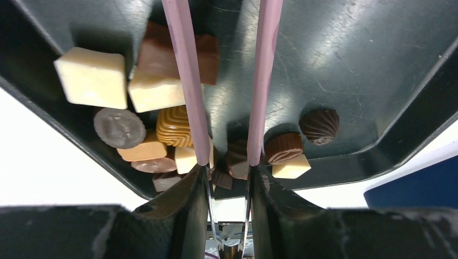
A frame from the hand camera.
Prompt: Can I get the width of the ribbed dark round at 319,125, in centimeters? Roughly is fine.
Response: Roughly 3cm.

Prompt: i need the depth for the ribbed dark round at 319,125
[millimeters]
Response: 168mm, roughly.

